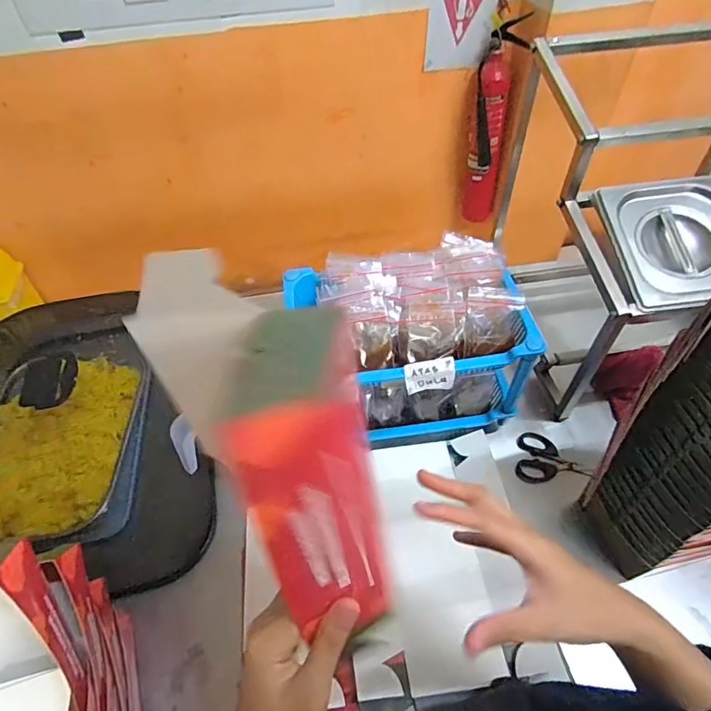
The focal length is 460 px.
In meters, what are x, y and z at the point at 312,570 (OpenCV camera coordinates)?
(-0.025, 0.122, 0.256)

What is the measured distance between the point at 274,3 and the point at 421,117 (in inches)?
21.67

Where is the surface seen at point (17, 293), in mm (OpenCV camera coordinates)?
(-1226, -224, 1664)

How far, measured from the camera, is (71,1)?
1.164 meters

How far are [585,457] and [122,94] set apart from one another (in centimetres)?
158.6

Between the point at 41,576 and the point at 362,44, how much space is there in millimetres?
1530

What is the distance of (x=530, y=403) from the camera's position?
0.728 metres

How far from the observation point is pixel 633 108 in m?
1.408

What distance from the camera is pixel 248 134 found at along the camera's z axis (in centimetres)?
158.6

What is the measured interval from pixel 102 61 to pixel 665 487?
1.660 meters

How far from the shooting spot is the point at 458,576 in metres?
0.606

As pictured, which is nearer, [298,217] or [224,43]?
[224,43]

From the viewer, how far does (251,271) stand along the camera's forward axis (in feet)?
6.324

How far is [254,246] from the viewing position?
187.7 centimetres

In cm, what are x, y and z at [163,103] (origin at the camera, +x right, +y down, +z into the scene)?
(-59.8, -78.2, 144.2)

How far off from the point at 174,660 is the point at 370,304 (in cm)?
50.5

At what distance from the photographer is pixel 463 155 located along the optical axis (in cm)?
160.9

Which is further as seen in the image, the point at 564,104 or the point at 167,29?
the point at 167,29

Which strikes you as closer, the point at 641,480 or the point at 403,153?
the point at 641,480

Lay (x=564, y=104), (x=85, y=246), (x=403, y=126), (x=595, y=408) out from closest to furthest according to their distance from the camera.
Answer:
(x=564, y=104), (x=595, y=408), (x=403, y=126), (x=85, y=246)

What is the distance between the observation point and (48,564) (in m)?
0.385

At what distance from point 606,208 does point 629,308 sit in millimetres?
140

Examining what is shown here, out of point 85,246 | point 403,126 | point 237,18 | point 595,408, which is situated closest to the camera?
point 595,408
